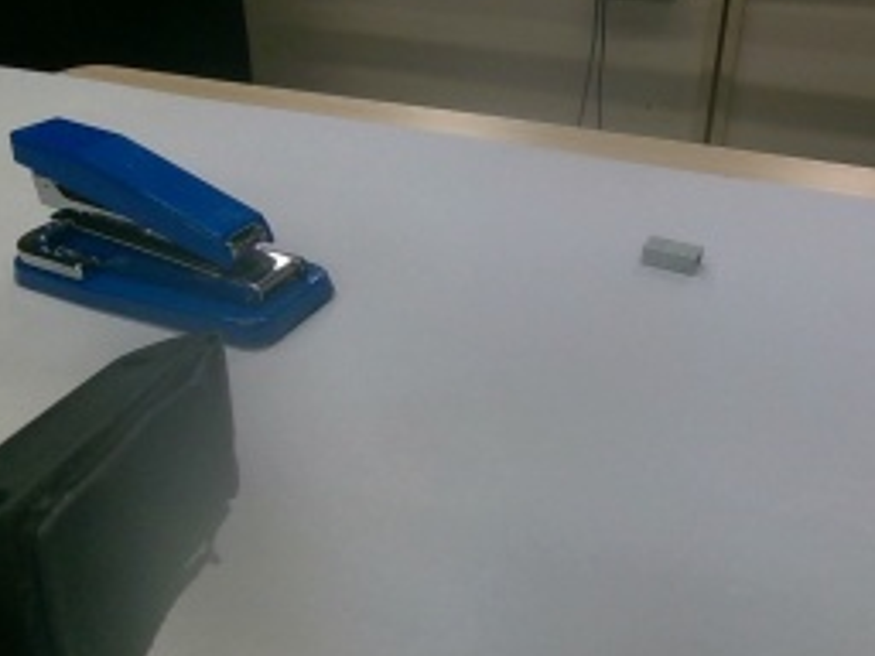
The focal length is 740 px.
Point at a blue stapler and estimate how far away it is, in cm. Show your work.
Location: (148, 247)
Edges: (140, 320), (183, 172)
Span in pixels = √((183 - 140)² + (320 - 172)²) = 154 px
Actual span ≈ 5.8 cm
Depth = focal length × actual span / span in pixels = 740 × 5.8 / 154 = 27.9 cm
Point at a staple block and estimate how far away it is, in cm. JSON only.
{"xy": [668, 254], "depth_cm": 31.4}
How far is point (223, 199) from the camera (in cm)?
27.8
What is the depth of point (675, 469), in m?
0.219
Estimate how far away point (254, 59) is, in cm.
170.5
